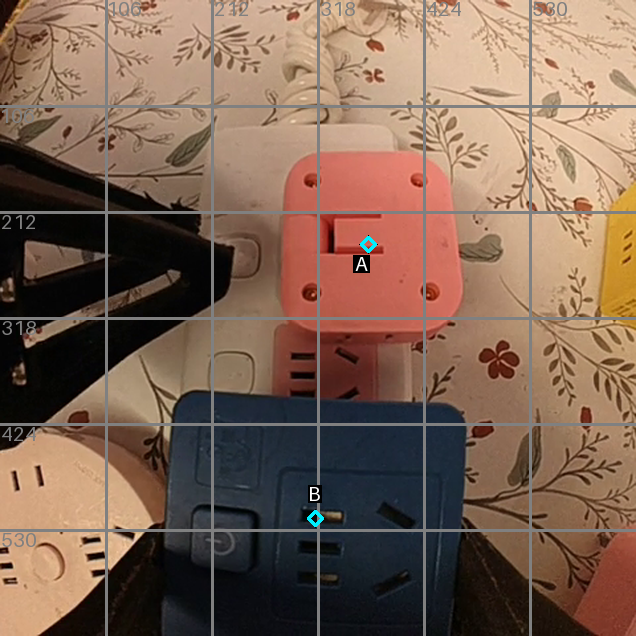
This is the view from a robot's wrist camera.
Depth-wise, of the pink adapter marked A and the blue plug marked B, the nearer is the blue plug.
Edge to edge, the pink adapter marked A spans 5.5 centimetres.
